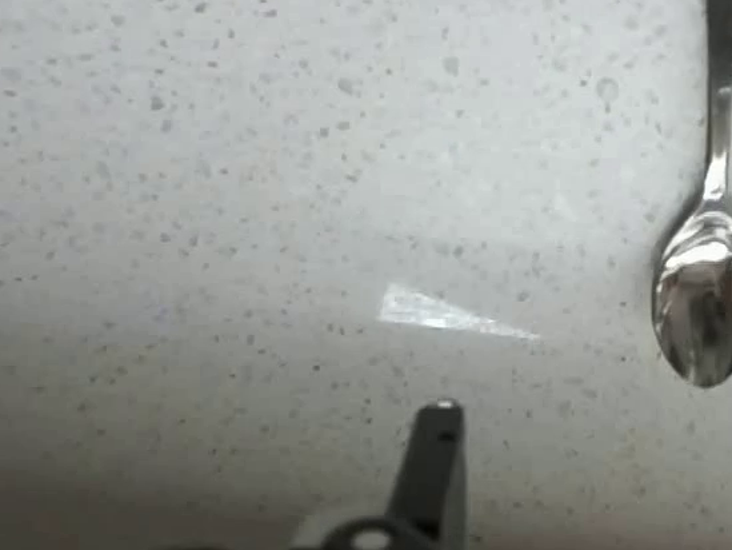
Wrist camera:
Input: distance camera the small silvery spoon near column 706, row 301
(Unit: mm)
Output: approximately 283mm
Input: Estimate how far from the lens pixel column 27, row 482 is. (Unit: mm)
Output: approximately 399mm
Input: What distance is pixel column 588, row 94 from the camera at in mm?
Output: approximately 266mm
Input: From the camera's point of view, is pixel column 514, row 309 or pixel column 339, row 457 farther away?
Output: pixel column 339, row 457
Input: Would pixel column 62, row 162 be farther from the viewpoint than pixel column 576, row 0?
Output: yes
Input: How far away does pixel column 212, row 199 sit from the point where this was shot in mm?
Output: approximately 311mm
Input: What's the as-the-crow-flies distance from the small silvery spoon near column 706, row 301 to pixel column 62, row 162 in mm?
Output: approximately 198mm
